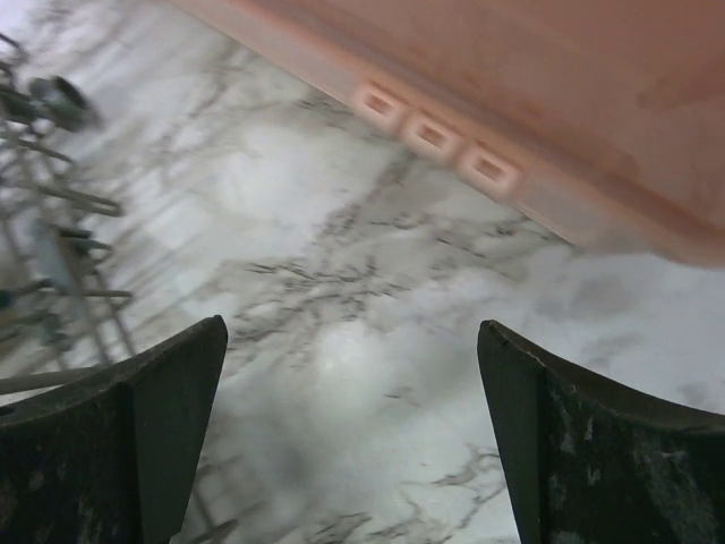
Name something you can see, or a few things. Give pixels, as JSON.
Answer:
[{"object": "pink translucent box", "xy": [545, 91]}]

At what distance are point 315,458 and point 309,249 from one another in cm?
11.7

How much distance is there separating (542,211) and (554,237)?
0.376 feet

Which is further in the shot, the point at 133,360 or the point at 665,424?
the point at 133,360

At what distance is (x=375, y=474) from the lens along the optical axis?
0.24 m

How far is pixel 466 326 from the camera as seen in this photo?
234 millimetres

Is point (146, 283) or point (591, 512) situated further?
point (146, 283)

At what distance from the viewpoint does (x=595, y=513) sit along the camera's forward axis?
0.07m

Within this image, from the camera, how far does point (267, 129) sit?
272mm

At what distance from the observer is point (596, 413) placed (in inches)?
2.92

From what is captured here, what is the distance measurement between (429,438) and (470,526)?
1.87 inches

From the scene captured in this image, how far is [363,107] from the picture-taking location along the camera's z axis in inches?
5.43

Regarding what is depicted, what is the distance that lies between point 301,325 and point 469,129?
159 mm

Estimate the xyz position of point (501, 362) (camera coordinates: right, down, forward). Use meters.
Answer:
(0.038, 0.024, 0.123)

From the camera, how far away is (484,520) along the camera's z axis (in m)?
0.22

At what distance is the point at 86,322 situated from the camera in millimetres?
285

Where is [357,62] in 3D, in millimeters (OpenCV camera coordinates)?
(-3, -66, 137)

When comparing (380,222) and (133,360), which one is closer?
(133,360)
